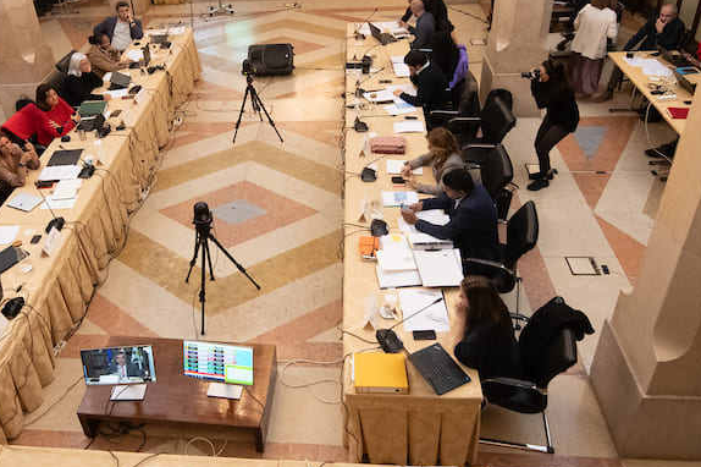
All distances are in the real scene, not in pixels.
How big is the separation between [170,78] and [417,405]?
6.70 metres

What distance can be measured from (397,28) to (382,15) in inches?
143

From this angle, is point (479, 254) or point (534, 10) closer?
point (479, 254)

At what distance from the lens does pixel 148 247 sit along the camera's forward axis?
24.9ft

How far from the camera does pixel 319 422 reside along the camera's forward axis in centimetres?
562

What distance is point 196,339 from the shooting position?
6.41 metres

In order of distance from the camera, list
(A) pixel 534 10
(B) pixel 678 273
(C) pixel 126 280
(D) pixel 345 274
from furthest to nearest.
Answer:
(A) pixel 534 10
(C) pixel 126 280
(D) pixel 345 274
(B) pixel 678 273

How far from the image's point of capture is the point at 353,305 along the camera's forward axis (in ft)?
17.7

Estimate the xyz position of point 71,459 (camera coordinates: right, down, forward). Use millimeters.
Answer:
(-1755, 1414, 4328)

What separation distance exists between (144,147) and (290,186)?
6.09ft

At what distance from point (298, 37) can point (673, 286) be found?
9845mm

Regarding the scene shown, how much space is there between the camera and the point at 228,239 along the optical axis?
7.70m

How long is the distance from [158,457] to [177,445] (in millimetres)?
1173

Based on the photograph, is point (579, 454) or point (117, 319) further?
point (117, 319)

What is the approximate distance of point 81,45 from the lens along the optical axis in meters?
13.5

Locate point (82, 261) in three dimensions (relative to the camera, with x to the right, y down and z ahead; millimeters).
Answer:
(-2564, 263, 6555)

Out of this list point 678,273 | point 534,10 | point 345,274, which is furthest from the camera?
point 534,10

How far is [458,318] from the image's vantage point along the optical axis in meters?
5.19

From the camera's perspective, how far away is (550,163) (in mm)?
8835

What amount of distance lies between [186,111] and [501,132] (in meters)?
4.95

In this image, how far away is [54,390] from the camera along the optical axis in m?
5.85

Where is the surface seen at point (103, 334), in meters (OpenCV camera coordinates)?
(-2.32, 0.94, 6.45)

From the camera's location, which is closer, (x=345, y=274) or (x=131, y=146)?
(x=345, y=274)
